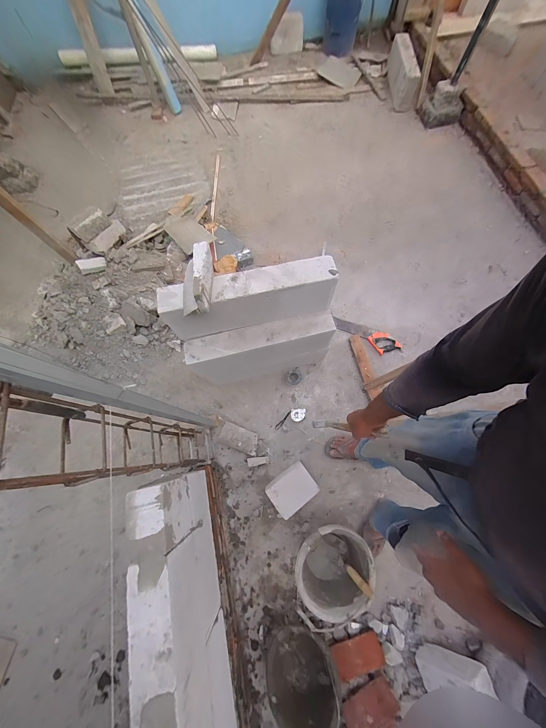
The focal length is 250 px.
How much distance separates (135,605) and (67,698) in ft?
3.124

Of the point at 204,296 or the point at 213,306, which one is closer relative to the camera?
the point at 204,296

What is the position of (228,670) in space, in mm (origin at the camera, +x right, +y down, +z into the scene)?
(-152, 1043, 844)

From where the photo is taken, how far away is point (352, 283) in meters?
1.512

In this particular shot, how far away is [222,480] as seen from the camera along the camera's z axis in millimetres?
1189

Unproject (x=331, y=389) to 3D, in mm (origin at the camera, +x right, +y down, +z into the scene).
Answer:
(309, 131, 1302)

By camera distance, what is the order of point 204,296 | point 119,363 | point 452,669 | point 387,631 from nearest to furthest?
point 204,296
point 452,669
point 387,631
point 119,363

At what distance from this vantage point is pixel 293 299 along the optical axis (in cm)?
88.9

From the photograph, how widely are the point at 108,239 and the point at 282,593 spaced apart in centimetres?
195.4

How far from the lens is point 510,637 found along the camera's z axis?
1.022 feet

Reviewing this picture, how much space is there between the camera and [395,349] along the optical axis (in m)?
1.348

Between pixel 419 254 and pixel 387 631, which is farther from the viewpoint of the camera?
pixel 419 254

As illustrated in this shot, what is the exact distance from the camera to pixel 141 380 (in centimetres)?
134.9

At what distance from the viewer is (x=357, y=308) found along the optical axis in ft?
4.794

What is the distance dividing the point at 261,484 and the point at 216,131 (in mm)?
2711

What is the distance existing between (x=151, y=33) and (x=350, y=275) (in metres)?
2.113

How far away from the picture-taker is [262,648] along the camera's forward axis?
998 millimetres

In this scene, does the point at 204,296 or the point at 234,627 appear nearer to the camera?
the point at 204,296

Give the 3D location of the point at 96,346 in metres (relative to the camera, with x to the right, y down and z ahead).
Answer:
(-0.941, -0.091, 1.321)

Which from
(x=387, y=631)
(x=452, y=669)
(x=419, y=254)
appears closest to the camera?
(x=452, y=669)

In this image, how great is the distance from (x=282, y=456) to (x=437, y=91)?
107.21 inches

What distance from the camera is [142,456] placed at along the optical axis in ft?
4.117

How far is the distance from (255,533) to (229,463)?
326mm
